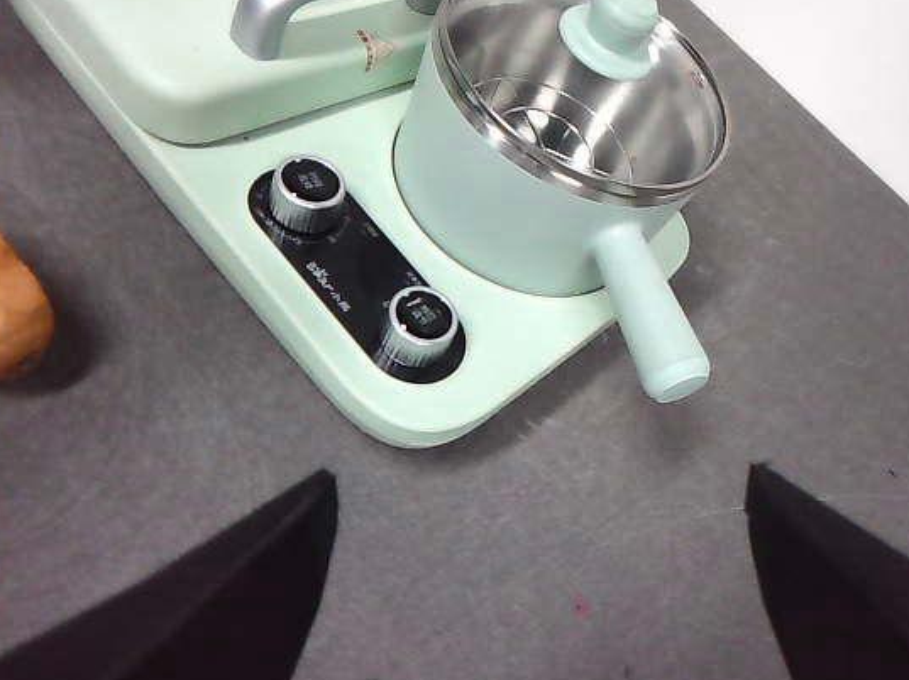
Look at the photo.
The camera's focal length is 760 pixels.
- does the gripper need to shift right to line up with the small mint-green cylindrical steamer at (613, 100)
Write 1 for yes and 0 for no.
- 1
- After a 0.13 m push forward along its pointing axis, is the end effector still shy of the small mint-green cylindrical steamer? Write 1 for yes and 0 for no.
- 1
- can u tell if the potato is left or right of gripper
- Left
- Along the approach axis, how far is the potato ahead of the jaws?
- 0.178 m
